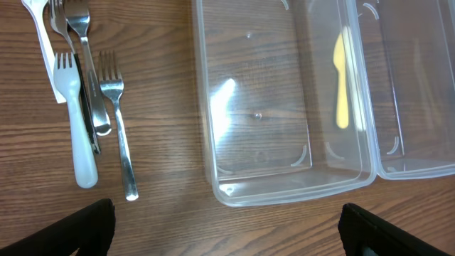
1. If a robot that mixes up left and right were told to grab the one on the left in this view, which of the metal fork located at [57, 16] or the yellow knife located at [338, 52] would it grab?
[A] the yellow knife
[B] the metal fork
A
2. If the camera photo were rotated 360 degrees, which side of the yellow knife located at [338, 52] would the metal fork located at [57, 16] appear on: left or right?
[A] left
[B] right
A
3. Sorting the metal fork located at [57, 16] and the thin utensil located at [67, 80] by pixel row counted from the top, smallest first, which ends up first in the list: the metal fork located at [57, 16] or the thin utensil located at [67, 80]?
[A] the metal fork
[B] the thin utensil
A
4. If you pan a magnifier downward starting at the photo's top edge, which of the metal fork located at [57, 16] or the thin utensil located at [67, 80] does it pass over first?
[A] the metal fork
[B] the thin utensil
A
